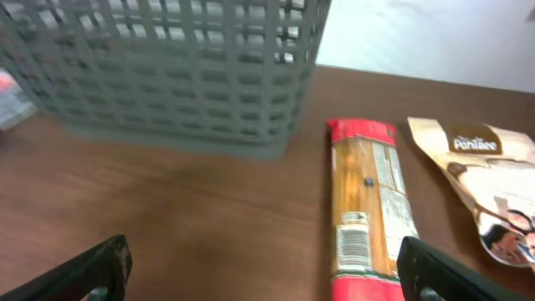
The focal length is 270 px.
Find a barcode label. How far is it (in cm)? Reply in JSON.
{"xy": [354, 252], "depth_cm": 23.2}
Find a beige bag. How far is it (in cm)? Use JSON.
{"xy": [481, 154], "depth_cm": 36.7}
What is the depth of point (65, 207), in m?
0.292
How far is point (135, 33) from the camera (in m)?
0.246
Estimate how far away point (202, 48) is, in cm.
24.5
